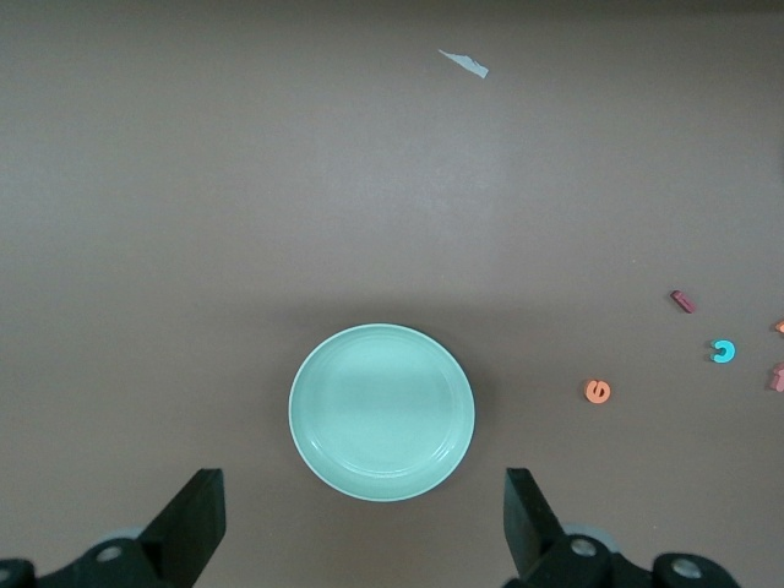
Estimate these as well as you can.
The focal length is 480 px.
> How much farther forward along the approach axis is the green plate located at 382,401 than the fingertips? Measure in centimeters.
35.1 centimeters
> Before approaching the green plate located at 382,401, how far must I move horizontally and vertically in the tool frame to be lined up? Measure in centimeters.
left: 0.5 centimeters, down: 8.1 centimeters
